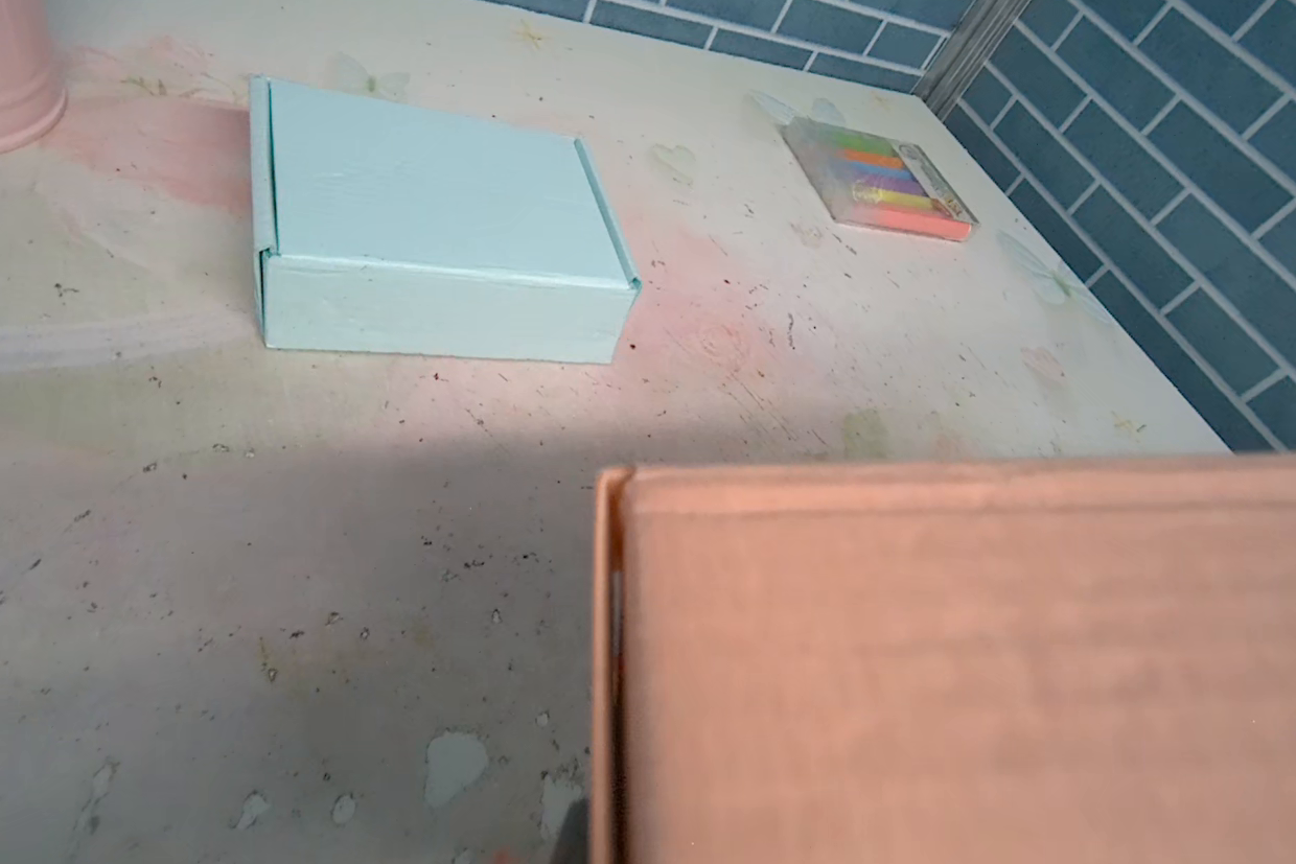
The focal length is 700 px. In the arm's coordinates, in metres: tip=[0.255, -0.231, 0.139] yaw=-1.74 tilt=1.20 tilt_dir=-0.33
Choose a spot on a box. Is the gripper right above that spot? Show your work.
Box: at (438, 240)
Where the gripper would land: (610, 830)
Error right in the image: about -0.036 m
Error up in the image: about 0.213 m
Image right, in the arm's axes = (cos(yaw), sin(yaw)) = (cos(-1.74), sin(-1.74)) = (-0.168, -0.986)
Image up, in the arm's axes = (-sin(yaw), cos(yaw)) = (0.986, -0.168)
Move = error right * image right + error up * image up = -0.036 * (-0.168, -0.986) + 0.213 * (0.986, -0.168) = (0.216, 0.000) m
Target = tip + move = (0.255, -0.231) + (0.216, 0.000) = (0.471, -0.231) m
Distance to move = sqrt(0.216^2 + 0.000^2) = 0.216 m
Lined up (within 0.02 m)? 0.216 >= 0.02, so no
